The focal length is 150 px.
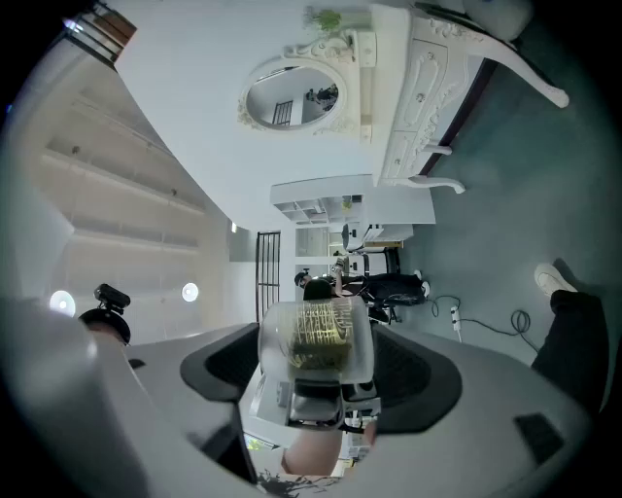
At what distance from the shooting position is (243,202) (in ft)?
7.34

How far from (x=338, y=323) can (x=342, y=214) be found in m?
2.16

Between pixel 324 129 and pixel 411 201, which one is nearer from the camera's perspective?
pixel 324 129

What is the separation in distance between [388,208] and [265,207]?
1.93m

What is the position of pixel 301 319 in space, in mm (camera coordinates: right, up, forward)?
(-7, -49, 96)

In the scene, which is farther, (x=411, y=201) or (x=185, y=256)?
(x=185, y=256)

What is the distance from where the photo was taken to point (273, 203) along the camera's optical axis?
69.62 inches

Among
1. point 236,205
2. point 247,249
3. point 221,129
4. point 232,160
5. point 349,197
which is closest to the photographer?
point 221,129

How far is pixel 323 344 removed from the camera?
0.09m

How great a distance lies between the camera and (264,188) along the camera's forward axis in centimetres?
181.4

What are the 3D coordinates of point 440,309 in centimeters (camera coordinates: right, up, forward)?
(137.4, -64.1, 120.2)

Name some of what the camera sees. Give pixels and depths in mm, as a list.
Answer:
- bottle (317, 340): 87 mm

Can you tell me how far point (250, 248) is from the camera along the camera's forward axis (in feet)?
14.30

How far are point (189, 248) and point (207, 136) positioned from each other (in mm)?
3599

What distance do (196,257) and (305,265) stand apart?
10.239 ft

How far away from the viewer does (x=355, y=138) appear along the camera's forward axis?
0.97 metres

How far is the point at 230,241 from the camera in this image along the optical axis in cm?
456.5

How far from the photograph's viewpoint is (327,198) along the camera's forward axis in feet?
5.52
